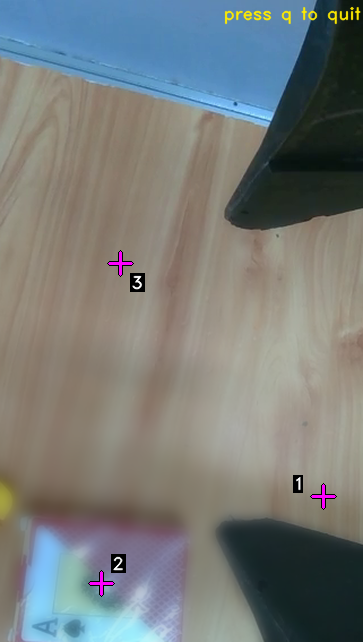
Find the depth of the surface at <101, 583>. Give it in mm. Around 258mm.
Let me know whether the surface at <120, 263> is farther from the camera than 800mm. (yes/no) No.
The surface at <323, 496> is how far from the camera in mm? Around 313mm.
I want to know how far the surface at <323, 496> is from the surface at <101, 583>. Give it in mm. Around 152mm.
